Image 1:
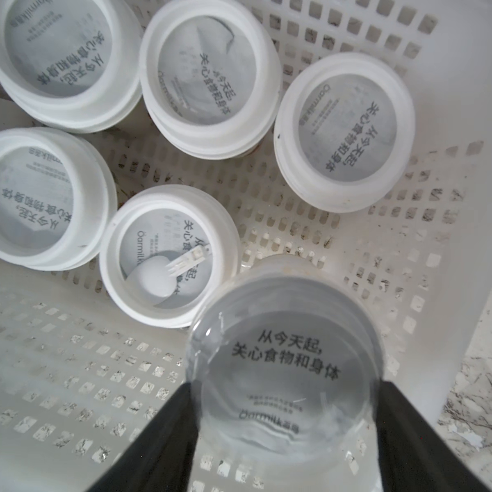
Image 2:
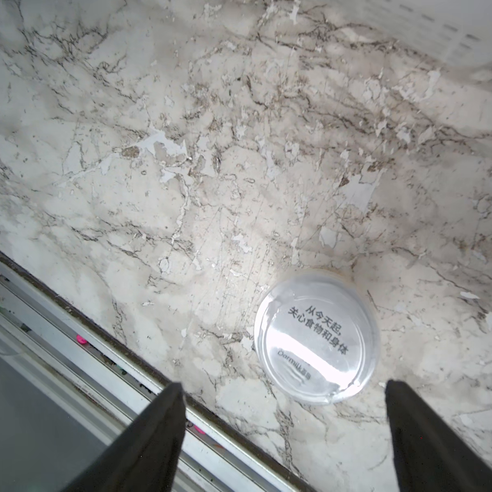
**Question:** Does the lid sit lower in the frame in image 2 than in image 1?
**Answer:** yes

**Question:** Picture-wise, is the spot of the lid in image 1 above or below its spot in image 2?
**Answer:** above

